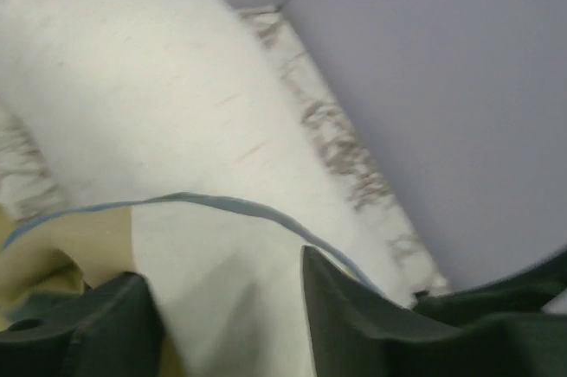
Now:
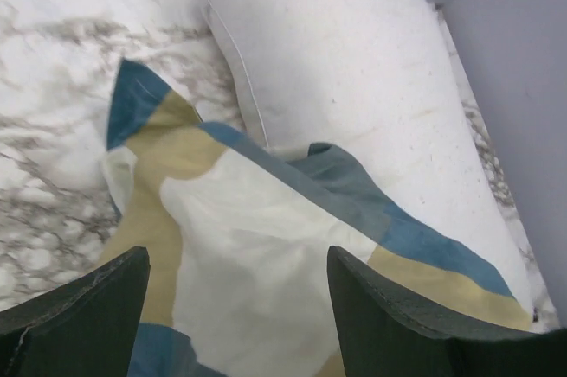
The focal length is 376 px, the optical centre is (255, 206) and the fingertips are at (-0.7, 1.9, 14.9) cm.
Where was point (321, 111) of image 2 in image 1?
[130, 177]
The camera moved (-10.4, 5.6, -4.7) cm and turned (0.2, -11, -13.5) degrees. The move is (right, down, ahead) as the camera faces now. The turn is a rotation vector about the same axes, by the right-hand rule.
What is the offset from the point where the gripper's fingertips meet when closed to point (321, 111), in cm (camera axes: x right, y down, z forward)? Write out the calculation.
Same point in image 1: (130, 177)
Lens distortion: small
Without the rotation = (130, 177) rotated by (-0.2, 11, 13.5) degrees = (215, 161)
Parallax in x = 215 - 321 = -106 px
Pixels from centre = 215 - 255 = -40 px
Depth = (focal length × move right - pixels from centre × move ahead) / parallax = (376 × (-10.4) - (-40) × (-4.7)) / (-106) = (-3910.4 - 188) / (-106) = -4098.4 / (-106) = 38.7 cm
Right of the camera = (x - centre x) × depth / focal length = (321 - 255) × 38.7 / 376 = 6.8 cm
Down from the camera = (y - centre y) × depth / focal length = (111 - 206) × 38.7 / 376 = -9.8 cm
From the fingertips = (right, down, depth) - fingertips = (6.8, -9.8, 38.7) - (-0.7, 1.9, 14.9) = (7.5, -11.7, 23.8) cm
Between the fingers? no
